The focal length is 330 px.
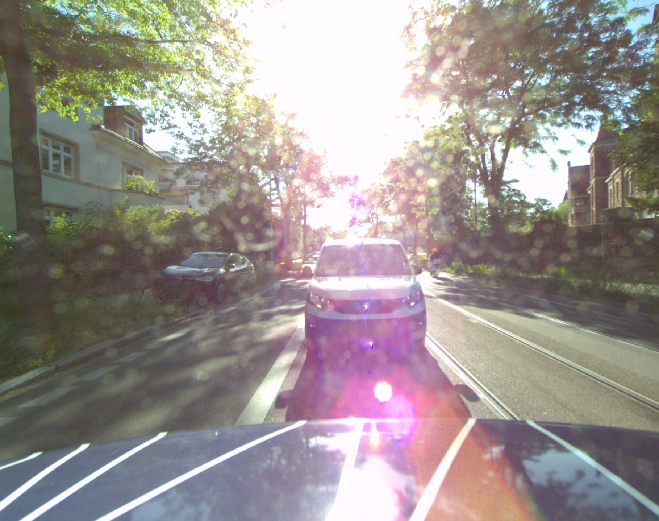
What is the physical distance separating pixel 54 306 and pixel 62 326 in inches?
22.3

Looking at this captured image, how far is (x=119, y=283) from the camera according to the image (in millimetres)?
12725

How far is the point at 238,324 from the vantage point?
8306 millimetres

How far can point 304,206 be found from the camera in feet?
139

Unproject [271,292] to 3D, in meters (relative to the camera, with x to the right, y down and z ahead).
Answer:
(-2.36, 1.35, 14.27)

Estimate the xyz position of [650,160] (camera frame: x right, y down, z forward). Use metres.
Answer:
(13.46, -4.19, 12.47)

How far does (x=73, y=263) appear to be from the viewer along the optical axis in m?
10.8

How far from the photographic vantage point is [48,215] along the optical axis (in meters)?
16.3

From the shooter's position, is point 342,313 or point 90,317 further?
point 90,317

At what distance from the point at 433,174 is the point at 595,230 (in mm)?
12869

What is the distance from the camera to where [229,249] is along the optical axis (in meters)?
24.1

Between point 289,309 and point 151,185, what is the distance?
16.4 m

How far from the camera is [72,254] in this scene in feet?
35.4

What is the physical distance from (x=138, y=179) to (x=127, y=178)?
178 centimetres

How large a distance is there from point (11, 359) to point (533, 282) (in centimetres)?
1370

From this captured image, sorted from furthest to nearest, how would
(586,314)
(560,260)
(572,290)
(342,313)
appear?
(560,260) → (572,290) → (586,314) → (342,313)

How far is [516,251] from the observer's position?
1910cm

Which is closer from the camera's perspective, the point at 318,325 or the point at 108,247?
the point at 318,325

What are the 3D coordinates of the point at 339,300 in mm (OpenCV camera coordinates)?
(158, 536, 4498)

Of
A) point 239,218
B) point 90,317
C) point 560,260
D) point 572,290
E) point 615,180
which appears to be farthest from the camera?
point 615,180

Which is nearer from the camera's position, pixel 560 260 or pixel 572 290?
pixel 572 290

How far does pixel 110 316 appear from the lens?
819 cm

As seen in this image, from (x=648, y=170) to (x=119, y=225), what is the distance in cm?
2553
